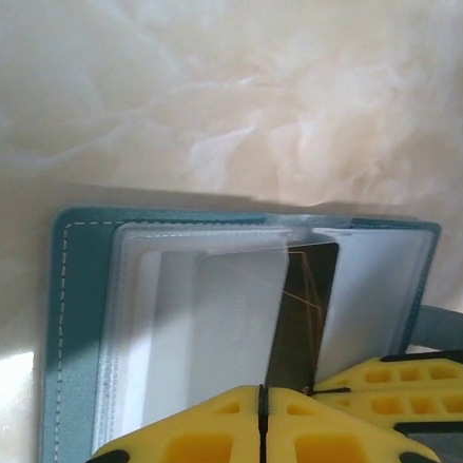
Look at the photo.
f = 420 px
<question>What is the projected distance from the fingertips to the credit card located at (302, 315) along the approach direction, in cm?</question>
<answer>~5.0 cm.</answer>
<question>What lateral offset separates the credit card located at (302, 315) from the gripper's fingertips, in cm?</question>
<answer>Right: 1.3 cm.</answer>
